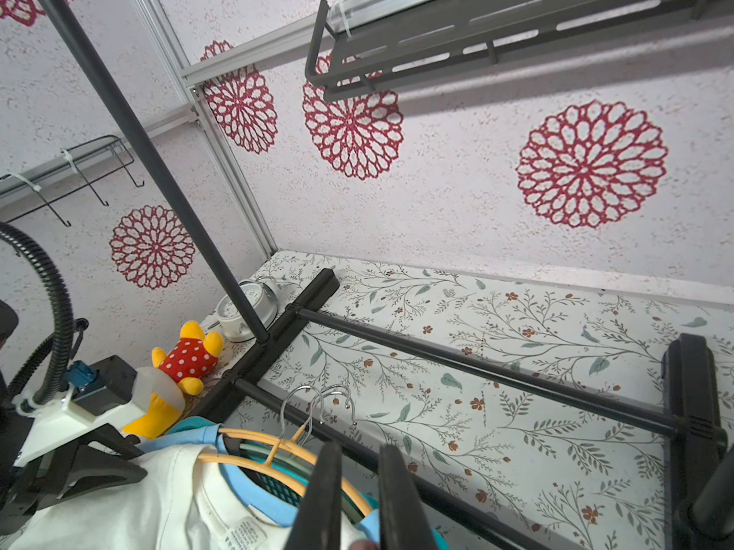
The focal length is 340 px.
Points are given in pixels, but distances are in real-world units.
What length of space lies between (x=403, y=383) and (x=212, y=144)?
0.68 metres

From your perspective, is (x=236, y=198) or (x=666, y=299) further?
(x=236, y=198)

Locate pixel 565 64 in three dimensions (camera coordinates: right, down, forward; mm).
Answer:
(237, -236, 405)

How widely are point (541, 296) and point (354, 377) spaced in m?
0.32

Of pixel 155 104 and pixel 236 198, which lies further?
pixel 236 198

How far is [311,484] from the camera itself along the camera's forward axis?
72 mm

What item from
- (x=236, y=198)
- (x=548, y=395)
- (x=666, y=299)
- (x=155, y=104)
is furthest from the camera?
(x=236, y=198)

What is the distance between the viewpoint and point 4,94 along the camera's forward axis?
1.690 ft

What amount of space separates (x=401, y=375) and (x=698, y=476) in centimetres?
31.1

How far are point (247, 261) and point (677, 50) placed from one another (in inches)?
34.82

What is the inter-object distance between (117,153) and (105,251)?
7.01 inches

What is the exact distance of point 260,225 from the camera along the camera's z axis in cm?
92.2

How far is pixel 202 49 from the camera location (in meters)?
0.67

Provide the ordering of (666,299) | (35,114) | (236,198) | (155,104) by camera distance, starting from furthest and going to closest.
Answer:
(236,198) → (155,104) → (35,114) → (666,299)

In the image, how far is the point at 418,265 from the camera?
0.72 metres

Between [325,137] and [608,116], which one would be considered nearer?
[608,116]

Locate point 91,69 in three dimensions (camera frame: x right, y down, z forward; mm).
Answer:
(-293, -204, 349)

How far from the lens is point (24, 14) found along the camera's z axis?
0.52 m

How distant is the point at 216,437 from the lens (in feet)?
1.14

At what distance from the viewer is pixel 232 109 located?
2.393ft

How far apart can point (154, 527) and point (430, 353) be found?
345 mm

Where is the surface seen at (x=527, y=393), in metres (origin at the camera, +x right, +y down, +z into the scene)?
(0.201, 0.139, 0.423)

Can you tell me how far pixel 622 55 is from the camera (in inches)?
14.81
